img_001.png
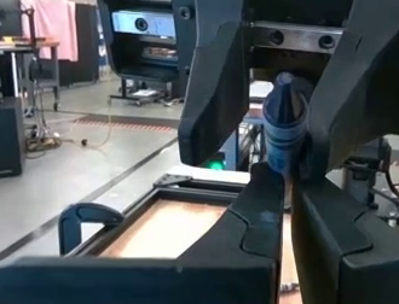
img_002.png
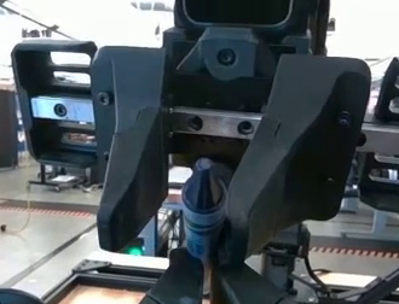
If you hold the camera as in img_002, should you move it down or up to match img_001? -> down
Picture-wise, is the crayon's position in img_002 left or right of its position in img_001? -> left
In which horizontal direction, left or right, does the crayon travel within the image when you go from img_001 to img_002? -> left
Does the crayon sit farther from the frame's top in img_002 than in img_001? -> yes
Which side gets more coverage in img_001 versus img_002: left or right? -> left
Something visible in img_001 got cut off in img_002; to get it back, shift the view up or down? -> down
